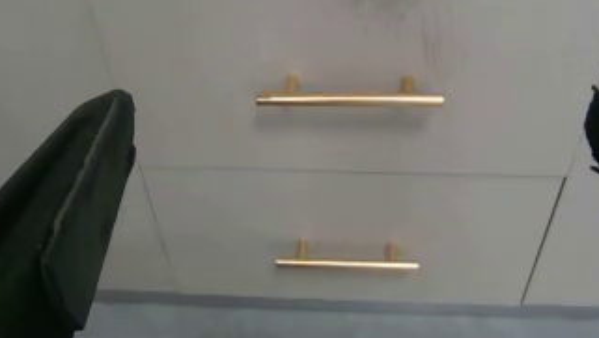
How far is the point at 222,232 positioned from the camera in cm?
64.4

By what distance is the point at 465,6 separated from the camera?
0.44 metres

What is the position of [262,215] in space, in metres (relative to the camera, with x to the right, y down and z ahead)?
(-0.037, 0.046, 0.621)

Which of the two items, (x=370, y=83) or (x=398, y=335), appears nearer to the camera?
(x=370, y=83)

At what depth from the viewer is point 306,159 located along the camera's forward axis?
559 mm

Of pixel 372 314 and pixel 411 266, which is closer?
pixel 411 266

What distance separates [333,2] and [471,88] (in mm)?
136

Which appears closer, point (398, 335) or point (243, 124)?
point (243, 124)

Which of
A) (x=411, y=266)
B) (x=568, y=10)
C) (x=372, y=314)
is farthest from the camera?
(x=372, y=314)

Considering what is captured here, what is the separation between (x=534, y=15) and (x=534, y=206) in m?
0.21

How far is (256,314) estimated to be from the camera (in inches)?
32.30

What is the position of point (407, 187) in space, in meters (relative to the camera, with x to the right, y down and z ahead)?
(0.102, 0.017, 0.575)

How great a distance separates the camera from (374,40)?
463mm

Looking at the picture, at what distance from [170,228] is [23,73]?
0.718 feet

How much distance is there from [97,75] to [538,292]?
0.51 meters

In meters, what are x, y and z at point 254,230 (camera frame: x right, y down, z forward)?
(-0.046, 0.063, 0.639)

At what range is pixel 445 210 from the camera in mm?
592

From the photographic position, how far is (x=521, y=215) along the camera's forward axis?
59.2 centimetres

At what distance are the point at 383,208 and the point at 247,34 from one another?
0.23m

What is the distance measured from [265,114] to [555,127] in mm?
247

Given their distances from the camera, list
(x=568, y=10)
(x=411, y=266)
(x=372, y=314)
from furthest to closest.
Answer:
(x=372, y=314), (x=411, y=266), (x=568, y=10)

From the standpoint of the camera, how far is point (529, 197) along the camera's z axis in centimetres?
57.2

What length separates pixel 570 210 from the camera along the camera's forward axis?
582 mm
